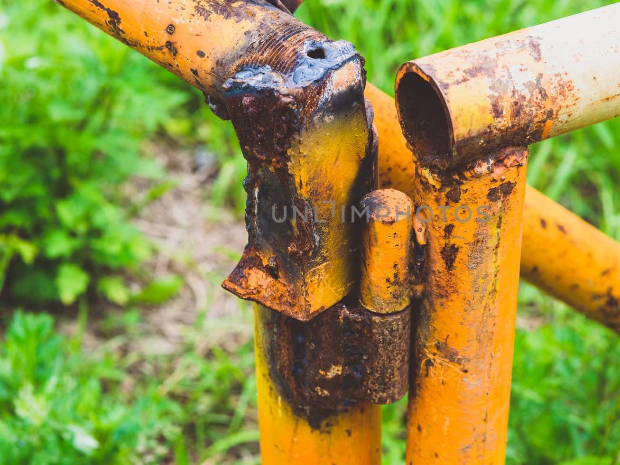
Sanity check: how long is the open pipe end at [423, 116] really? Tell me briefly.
I'd put the open pipe end at [423, 116] at 5.7 cm.

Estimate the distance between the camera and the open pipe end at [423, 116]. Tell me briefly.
That's 54.4 cm.

